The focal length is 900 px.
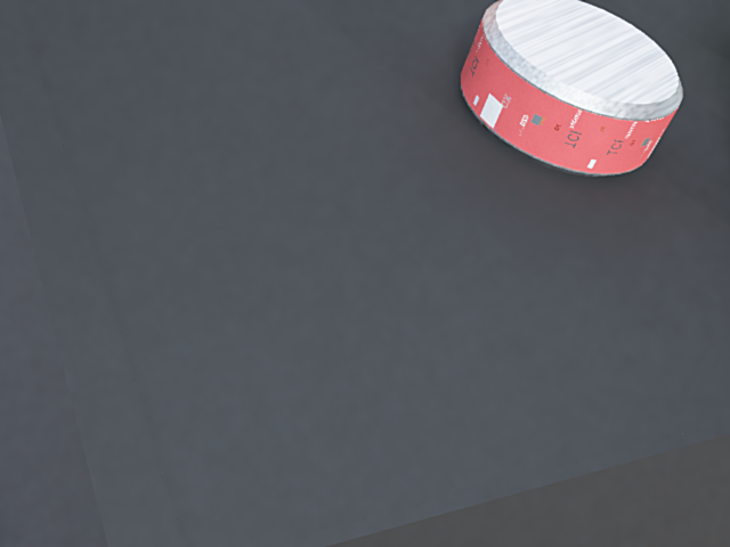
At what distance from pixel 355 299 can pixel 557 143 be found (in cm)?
11.5

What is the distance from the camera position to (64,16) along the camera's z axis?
33.1cm

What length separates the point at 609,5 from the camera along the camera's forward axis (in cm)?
47.5

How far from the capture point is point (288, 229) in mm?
281

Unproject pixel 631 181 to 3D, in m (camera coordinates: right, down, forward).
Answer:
(0.106, -0.037, 0.355)

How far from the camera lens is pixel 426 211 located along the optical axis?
0.31 metres

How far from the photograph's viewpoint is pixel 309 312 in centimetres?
25.8

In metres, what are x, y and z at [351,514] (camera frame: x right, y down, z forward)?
(-0.003, 0.058, 0.215)

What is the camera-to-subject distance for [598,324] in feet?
0.95

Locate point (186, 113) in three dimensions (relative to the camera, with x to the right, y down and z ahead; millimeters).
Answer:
(-61, -55, 309)

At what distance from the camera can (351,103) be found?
0.34 m

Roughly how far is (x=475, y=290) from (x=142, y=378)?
4.31 inches

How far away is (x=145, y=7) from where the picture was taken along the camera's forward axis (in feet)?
1.15

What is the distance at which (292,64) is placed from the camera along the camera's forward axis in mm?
349

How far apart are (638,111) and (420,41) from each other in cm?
10.7
